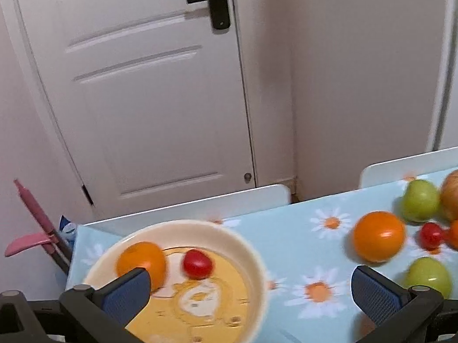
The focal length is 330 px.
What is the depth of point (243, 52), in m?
1.12
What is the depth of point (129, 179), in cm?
135.3
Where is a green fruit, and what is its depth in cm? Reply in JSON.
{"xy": [424, 271], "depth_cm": 27.1}
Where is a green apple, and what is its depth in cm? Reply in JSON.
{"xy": [422, 198], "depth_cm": 35.6}
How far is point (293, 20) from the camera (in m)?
1.03
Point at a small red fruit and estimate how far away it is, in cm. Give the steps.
Pixel: (198, 265)
Opposite edges: (183, 258), (211, 272)
Size in pixels = sqrt((211 - 183)^2 + (272 - 258)^2) = 31 px
Real size ≈ 3.3 cm
Depth = focal length * real size / size in pixels = 330 * 3.3 / 31 = 35.1 cm
